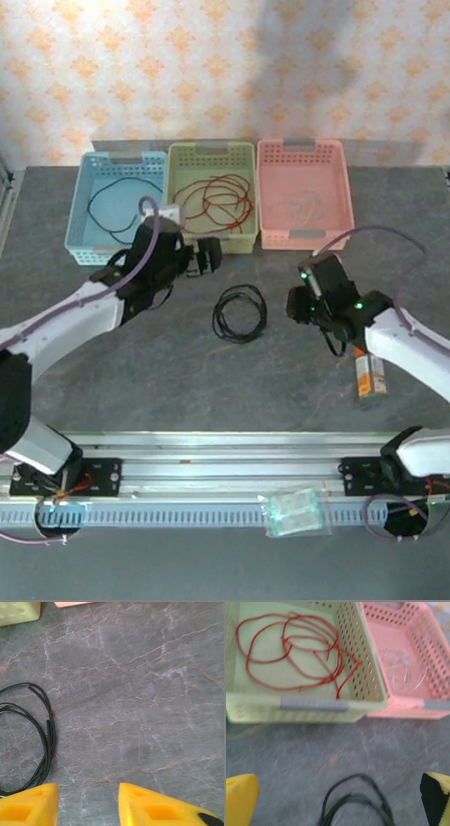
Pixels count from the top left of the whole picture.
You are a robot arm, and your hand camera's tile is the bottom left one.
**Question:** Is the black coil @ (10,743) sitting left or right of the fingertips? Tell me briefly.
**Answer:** Pretty sure it's left.

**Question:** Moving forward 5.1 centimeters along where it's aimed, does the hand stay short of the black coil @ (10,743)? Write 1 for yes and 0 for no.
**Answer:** 1

